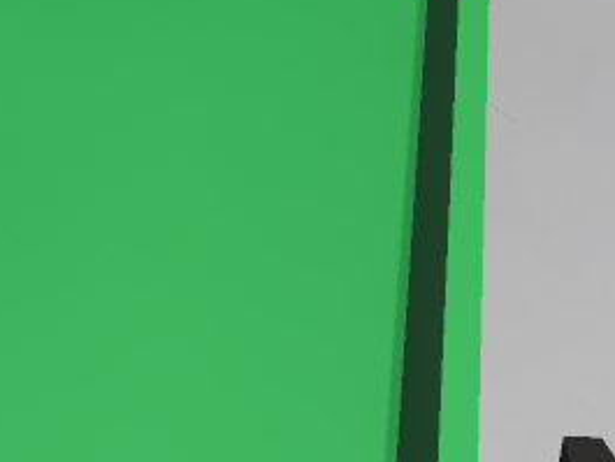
Which is further into the scene, the point at (400, 54) or the point at (107, 296)?
(A) the point at (107, 296) (B) the point at (400, 54)
(B) the point at (400, 54)
Check whether the distance from the camera to the tray at (47, 198) exceeds 9 cm.
(A) No (B) Yes
(B) Yes
Give me the depth of the point at (458, 73).
(A) 12.2 cm (B) 25.6 cm (C) 17.7 cm (D) 8.4 cm
(C) 17.7 cm
How far does the point at (261, 405) lie from the point of view of this shot?
(A) 32.4 cm (B) 17.1 cm
(B) 17.1 cm
how far away is the point at (147, 210) from the camera in this shot
(A) 30.8 cm (B) 18.7 cm
(B) 18.7 cm
